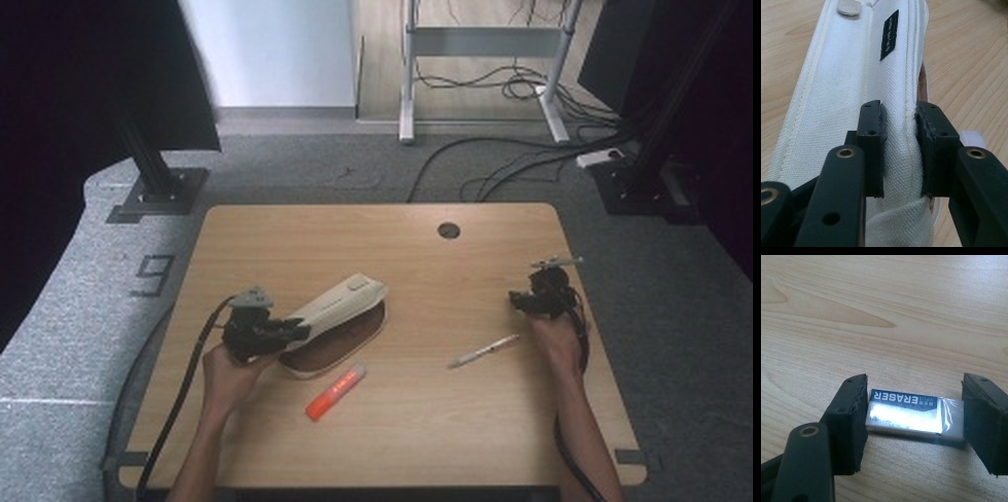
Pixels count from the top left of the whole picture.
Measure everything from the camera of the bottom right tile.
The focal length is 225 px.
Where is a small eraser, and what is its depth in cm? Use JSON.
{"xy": [909, 413], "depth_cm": 8.7}
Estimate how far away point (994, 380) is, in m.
0.12
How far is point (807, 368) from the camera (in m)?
0.12
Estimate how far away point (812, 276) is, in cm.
15.1
